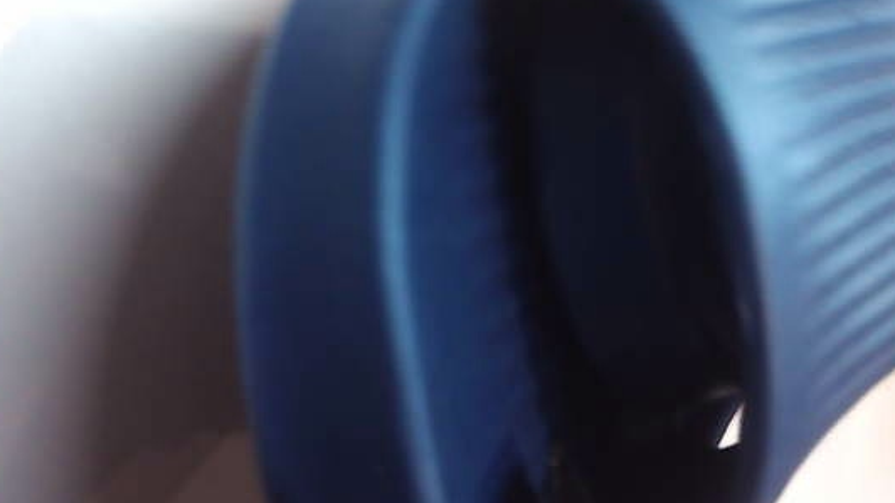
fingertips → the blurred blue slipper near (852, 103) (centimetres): 7.1
